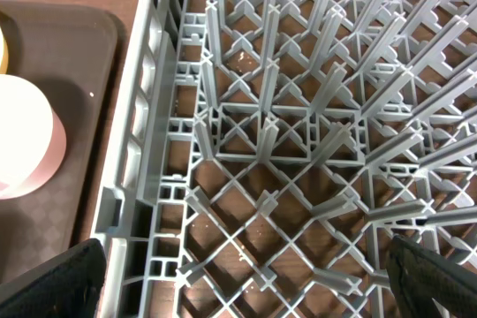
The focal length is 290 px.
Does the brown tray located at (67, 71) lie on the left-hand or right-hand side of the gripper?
left
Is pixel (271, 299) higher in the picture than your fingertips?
no
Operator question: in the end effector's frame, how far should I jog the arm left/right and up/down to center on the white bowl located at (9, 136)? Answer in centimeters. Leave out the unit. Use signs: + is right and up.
[-24, -3]
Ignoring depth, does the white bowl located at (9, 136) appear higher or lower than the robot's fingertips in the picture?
higher
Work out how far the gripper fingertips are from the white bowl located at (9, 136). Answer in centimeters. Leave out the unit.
32
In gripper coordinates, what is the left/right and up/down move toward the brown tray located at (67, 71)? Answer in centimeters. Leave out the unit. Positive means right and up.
[-20, 3]
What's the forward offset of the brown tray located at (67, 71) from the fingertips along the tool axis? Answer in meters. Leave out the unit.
0.26
